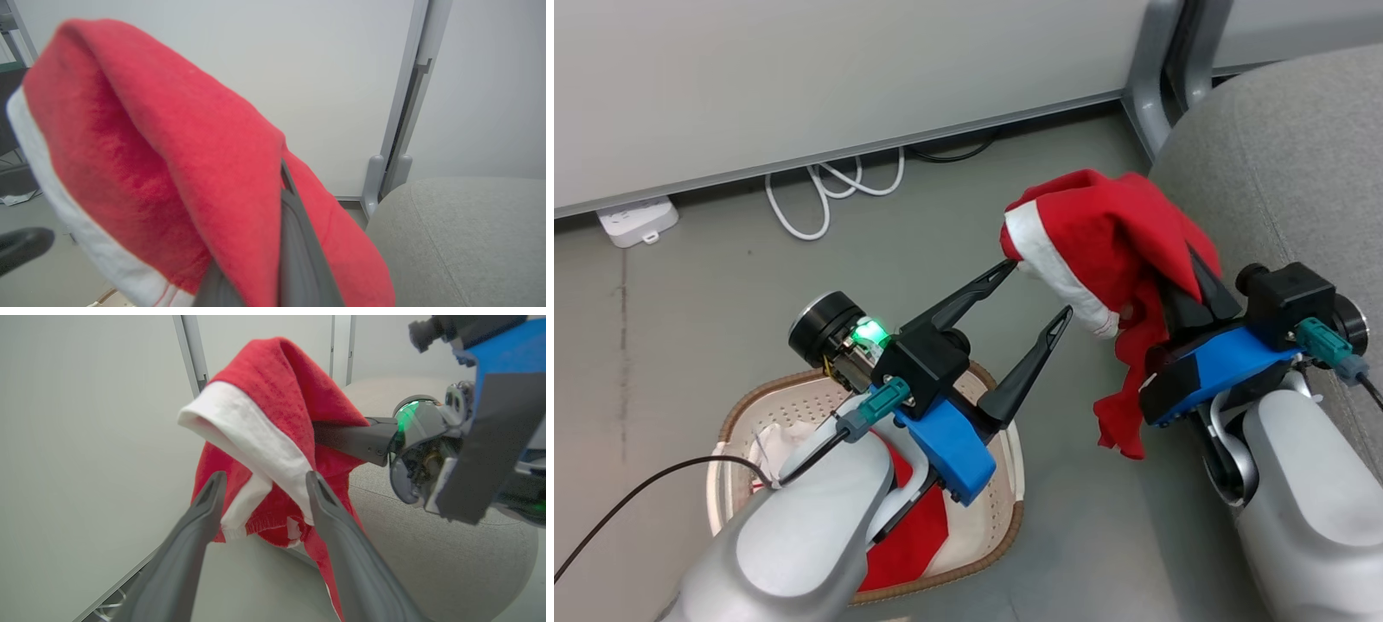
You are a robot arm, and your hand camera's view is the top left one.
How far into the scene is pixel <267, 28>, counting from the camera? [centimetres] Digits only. 46.2
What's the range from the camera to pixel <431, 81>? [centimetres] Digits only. 48.3
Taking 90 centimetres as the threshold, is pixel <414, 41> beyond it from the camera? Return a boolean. false
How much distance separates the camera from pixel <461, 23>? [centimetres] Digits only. 41.6
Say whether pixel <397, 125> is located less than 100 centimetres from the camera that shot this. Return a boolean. true
